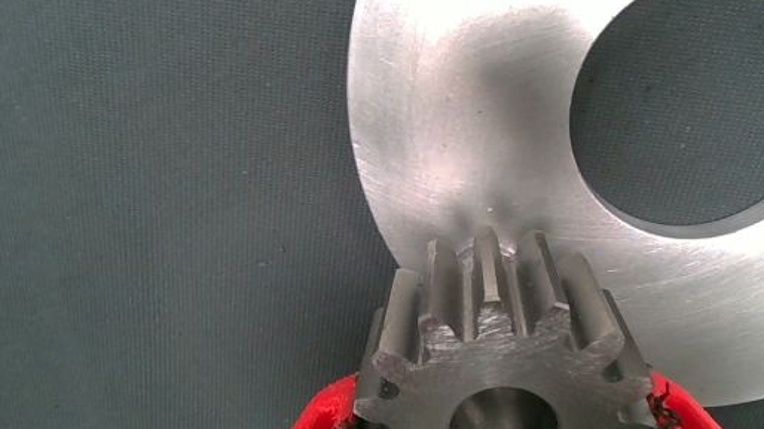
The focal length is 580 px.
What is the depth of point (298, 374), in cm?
14.8
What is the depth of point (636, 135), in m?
0.114
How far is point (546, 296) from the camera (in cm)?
7.4
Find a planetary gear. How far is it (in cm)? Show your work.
Pixel: (500, 401)
Edges: (358, 382), (650, 382)
Apparent size = 650 − 358 = 292 px
True size ≈ 3.9 cm
Depth = focal length × true size / apparent size = 580 × 3.9 / 292 = 7.7 cm
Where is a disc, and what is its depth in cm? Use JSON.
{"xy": [468, 107], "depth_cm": 10.8}
